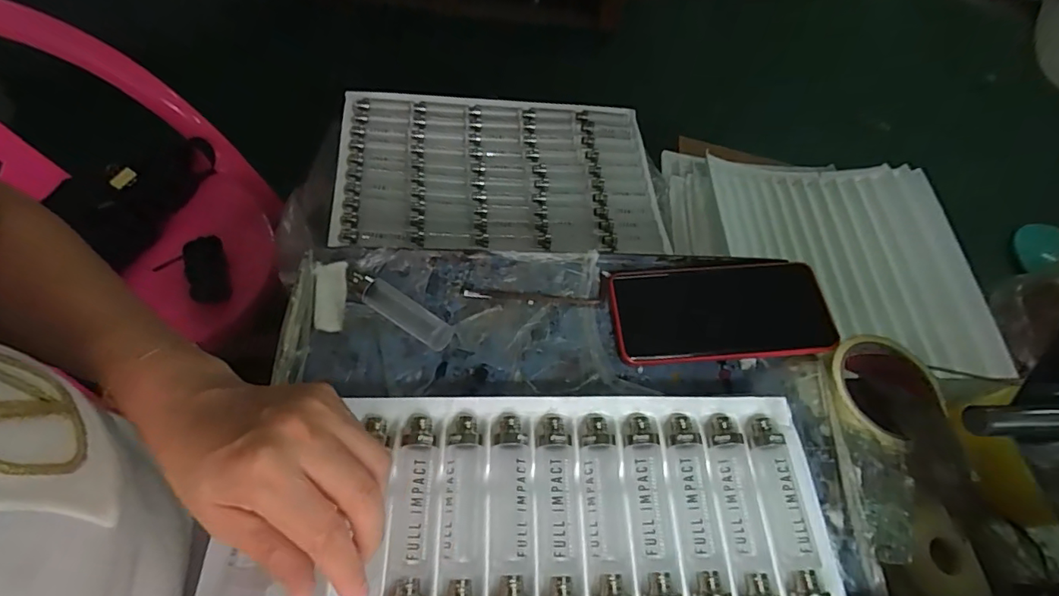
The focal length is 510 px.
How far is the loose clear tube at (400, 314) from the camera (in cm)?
36.9
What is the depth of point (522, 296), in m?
0.389
